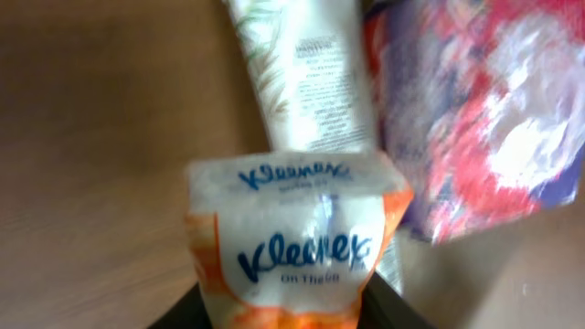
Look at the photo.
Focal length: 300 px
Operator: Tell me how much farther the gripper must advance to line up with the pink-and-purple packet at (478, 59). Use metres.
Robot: Approximately 0.073 m
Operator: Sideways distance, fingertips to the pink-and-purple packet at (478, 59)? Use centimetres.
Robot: Right 8.6 cm
